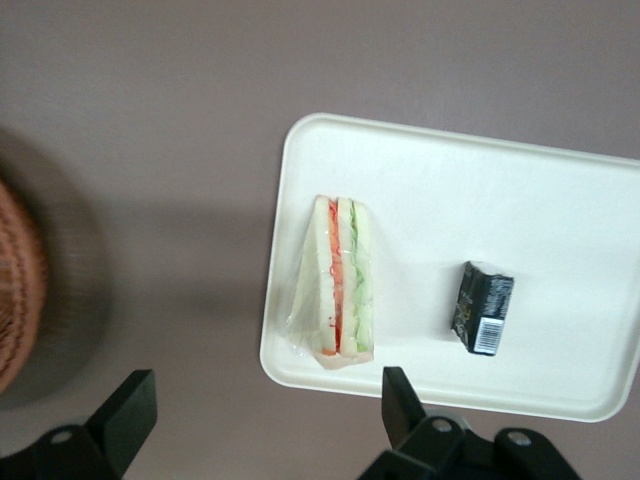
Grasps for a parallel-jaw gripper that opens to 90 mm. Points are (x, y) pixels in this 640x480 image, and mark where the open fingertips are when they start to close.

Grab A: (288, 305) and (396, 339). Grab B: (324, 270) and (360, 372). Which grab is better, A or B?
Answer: A

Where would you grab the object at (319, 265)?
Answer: [[289, 299], [398, 326]]

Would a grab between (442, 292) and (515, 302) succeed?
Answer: Yes

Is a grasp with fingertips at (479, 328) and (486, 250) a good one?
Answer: No

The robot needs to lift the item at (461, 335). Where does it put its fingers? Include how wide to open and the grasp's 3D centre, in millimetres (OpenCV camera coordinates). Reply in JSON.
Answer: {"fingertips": [[445, 295], [509, 311]], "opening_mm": 63, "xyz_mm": [143, 54, 357]}

